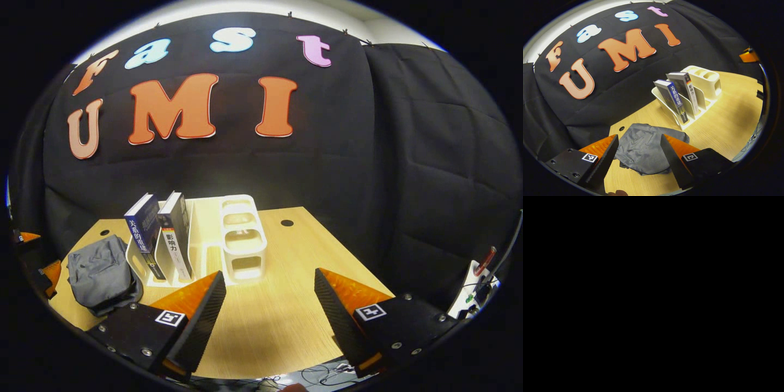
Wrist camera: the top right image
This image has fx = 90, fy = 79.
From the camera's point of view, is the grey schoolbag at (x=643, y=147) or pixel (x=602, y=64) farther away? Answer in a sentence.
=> Pixel (x=602, y=64) is more distant.
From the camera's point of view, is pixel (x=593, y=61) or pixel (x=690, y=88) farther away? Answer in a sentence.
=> Pixel (x=593, y=61) is more distant.
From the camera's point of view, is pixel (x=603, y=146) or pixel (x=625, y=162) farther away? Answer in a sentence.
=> Pixel (x=625, y=162) is more distant.
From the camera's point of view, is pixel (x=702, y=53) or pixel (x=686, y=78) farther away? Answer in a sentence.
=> Pixel (x=702, y=53) is more distant.
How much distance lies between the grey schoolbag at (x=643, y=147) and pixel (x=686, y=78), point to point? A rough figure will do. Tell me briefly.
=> Close to 40 centimeters.
